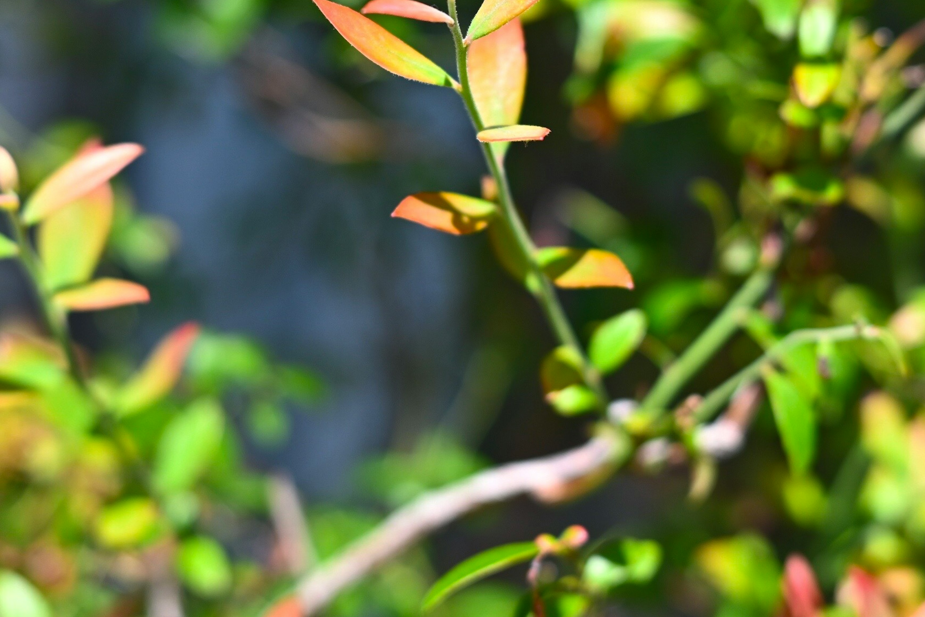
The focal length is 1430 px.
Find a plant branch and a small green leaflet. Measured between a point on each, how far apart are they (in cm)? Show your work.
Plant branch: at (463, 503), depth ≈ 19.0 cm
Small green leaflet: at (478, 570), depth ≈ 15.7 cm
Offset across the image ≈ 0.3 cm
Depth offset = 19.0 − 15.7 = 3.3 cm
Distance = √(offset across the image² + depth offset²) = √(0.3² + 3.3²) = 3.3 cm
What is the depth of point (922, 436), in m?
0.218
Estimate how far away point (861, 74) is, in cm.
17.8
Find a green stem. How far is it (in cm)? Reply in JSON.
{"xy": [518, 222], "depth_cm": 15.4}
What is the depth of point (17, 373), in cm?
18.2
